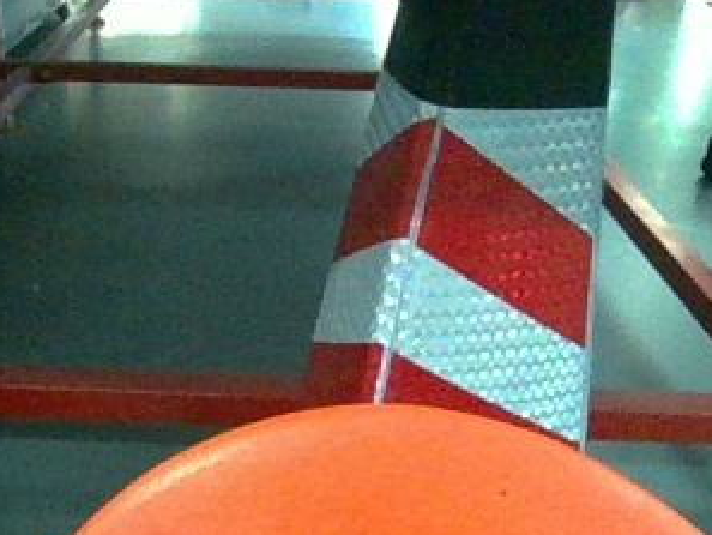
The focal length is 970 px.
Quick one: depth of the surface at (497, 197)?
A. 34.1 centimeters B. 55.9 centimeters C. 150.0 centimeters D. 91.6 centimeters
B

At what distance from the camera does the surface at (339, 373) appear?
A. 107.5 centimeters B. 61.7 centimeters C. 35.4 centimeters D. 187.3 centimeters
B

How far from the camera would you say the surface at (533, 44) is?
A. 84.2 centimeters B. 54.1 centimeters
B

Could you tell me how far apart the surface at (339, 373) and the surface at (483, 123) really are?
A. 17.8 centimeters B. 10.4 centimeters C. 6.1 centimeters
A

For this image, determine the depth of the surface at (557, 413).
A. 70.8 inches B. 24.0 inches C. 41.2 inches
B

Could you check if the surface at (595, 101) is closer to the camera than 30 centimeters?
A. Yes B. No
B

